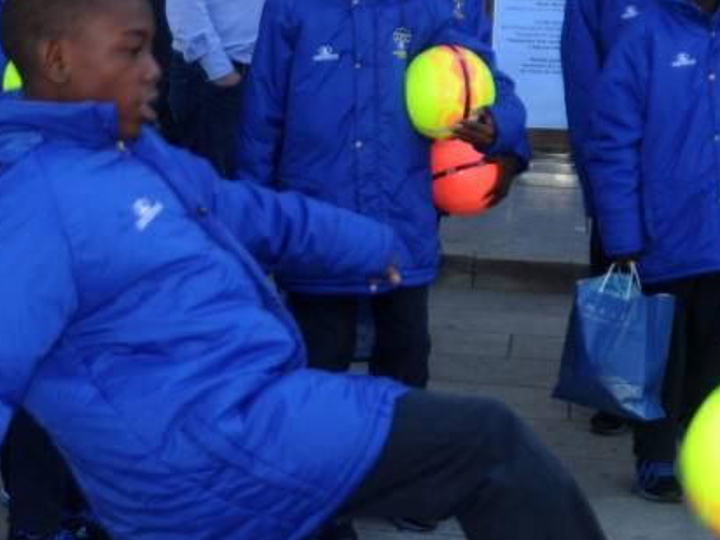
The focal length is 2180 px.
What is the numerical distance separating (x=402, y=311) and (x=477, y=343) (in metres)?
2.78

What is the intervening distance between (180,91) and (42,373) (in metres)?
5.15

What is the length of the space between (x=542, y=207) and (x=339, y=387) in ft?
24.8

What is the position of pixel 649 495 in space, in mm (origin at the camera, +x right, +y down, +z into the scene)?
(869, 677, 6530)

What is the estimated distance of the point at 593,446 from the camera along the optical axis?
720cm

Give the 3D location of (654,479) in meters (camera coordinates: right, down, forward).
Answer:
(0.88, 0.63, 6.49)

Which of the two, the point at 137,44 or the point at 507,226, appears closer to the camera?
the point at 137,44

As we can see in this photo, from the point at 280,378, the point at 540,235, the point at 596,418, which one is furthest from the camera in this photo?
the point at 540,235

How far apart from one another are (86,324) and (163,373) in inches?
5.6

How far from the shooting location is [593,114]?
255 inches

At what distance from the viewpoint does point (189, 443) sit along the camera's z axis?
3400 mm

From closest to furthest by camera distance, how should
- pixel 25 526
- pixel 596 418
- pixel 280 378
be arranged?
1. pixel 280 378
2. pixel 25 526
3. pixel 596 418

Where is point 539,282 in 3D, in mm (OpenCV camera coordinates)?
(804, 55, 9786)

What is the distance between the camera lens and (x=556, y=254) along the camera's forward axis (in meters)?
9.84

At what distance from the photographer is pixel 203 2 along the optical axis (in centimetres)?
782

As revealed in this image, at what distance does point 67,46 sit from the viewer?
11.7ft

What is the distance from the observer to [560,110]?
1157cm

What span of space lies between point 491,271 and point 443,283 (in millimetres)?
228

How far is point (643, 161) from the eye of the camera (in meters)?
6.41

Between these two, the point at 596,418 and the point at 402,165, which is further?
the point at 596,418

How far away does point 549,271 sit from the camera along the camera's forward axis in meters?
9.75

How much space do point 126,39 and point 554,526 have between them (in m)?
1.05

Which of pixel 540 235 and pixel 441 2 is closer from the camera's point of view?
pixel 441 2
